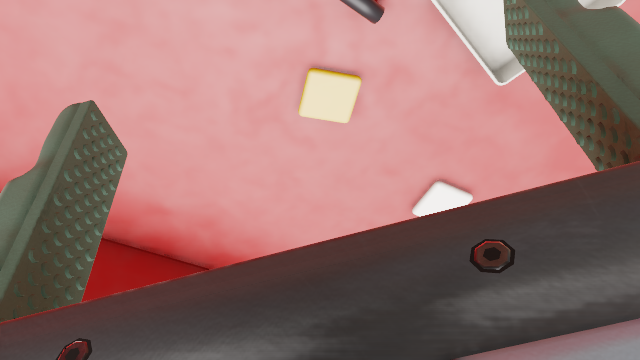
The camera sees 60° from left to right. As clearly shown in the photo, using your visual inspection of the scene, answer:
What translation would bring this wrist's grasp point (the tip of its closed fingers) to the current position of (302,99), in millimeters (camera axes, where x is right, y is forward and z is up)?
(-10, 350, 44)

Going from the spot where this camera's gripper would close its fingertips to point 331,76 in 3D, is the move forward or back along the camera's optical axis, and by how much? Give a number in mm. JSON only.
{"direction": "forward", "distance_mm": 336}

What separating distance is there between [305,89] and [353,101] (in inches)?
1.80

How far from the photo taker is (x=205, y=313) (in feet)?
0.214

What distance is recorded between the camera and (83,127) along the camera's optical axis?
0.465 feet

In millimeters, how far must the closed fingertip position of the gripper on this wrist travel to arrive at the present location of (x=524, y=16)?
58

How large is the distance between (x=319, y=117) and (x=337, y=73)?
4.6cm

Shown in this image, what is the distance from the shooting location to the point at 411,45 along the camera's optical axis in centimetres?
48.2

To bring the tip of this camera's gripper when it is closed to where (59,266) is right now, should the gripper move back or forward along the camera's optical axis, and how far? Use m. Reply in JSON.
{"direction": "back", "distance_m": 0.032}

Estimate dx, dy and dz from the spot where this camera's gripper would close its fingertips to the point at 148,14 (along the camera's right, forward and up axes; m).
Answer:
(-0.134, 0.298, 0.105)

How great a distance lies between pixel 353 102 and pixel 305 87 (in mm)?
47

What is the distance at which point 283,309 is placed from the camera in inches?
2.46

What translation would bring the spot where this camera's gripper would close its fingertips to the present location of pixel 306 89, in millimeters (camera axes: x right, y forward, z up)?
(-6, 343, 51)

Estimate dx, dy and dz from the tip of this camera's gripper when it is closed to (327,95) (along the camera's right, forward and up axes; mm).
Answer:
(13, 347, 47)

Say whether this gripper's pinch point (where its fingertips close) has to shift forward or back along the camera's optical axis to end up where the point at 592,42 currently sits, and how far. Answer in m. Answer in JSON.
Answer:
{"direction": "back", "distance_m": 0.046}

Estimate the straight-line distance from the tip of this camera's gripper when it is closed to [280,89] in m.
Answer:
0.357

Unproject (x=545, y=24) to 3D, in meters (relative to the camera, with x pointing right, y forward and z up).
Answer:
(0.047, 0.115, 0.032)

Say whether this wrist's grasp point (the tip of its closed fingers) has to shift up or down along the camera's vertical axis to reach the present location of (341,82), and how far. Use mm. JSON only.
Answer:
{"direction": "up", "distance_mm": 57}

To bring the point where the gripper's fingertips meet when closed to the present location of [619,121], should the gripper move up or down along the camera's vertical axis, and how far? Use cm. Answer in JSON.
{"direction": "down", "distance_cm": 2.0}

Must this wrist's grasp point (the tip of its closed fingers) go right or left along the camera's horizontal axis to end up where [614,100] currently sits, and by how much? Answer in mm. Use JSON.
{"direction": "right", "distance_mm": 55}
